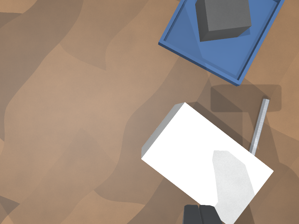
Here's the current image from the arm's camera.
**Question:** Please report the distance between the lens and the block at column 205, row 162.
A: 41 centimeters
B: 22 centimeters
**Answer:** B

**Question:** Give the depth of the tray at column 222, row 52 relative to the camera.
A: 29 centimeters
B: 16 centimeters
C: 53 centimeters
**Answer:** A

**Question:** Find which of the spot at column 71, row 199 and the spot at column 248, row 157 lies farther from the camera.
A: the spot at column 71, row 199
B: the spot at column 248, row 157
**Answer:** A

